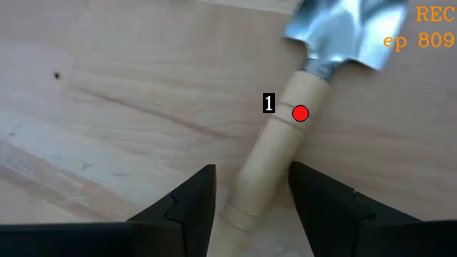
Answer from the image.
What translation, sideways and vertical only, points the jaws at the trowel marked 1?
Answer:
Right by 2 cm; up by 3 cm.
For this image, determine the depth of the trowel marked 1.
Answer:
10 cm.
